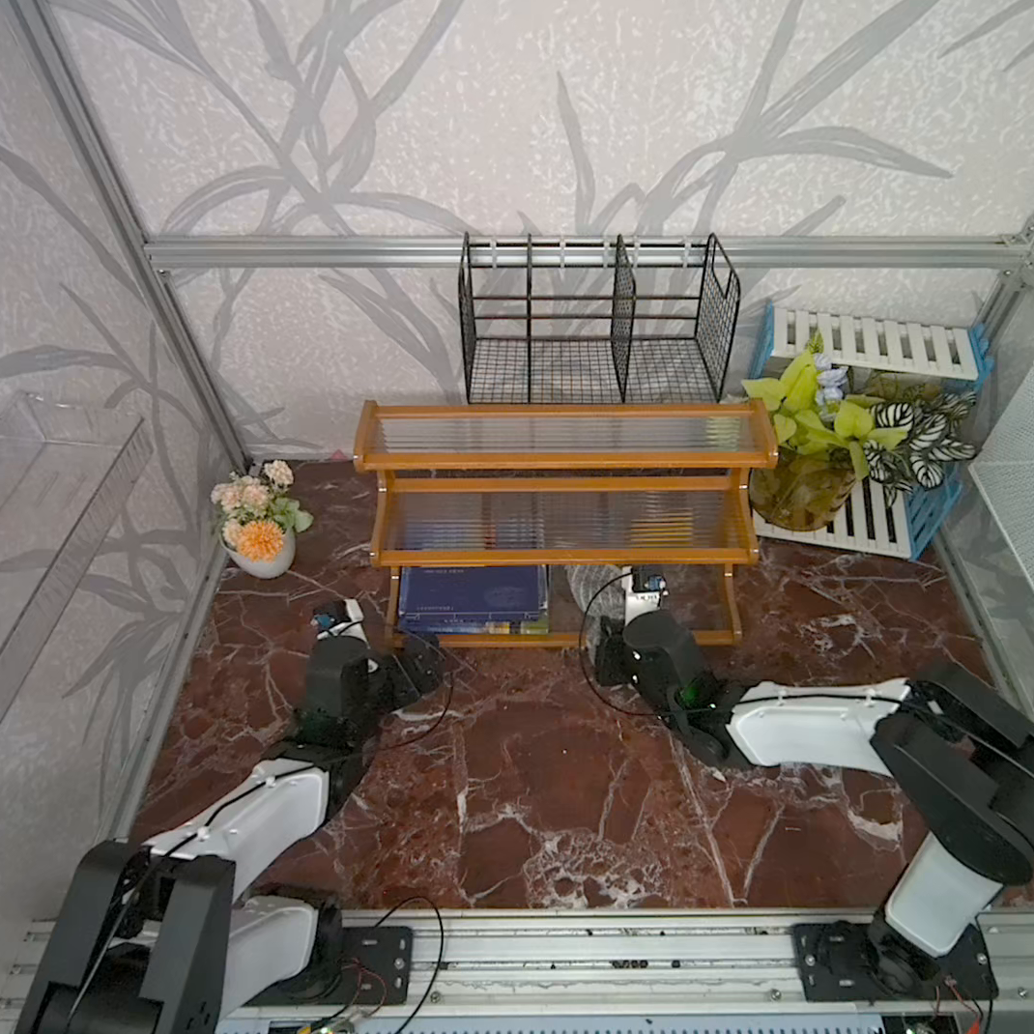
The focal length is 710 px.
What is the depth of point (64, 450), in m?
0.830
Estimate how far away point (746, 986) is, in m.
0.744
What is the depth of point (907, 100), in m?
0.846
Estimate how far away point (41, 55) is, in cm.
76.3
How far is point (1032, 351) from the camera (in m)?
0.995
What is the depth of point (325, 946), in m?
0.662
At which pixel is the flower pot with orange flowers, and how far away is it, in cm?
(259, 526), 99.3 cm
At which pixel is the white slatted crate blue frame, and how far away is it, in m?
(874, 354), 0.987 m
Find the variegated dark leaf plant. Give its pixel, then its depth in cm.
(929, 416), 91.3 cm
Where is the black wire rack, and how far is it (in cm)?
(545, 319), 106.3 cm
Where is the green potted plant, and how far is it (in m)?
(823, 441), 0.928 m
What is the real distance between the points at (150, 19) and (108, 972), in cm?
90.0
